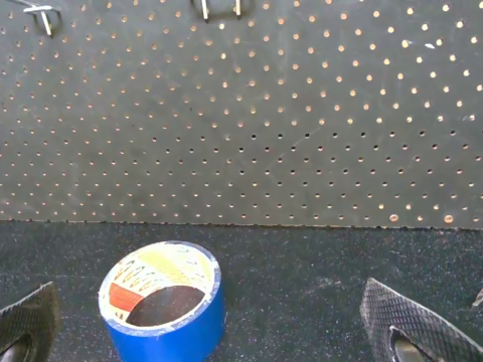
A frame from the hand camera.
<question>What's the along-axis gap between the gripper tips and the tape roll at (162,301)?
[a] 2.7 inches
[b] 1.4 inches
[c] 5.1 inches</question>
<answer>c</answer>
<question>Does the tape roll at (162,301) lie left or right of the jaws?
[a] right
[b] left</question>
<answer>b</answer>
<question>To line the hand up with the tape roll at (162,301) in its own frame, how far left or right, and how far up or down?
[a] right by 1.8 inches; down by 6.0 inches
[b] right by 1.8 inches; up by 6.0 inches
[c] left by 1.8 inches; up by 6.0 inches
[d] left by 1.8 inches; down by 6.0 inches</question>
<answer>d</answer>
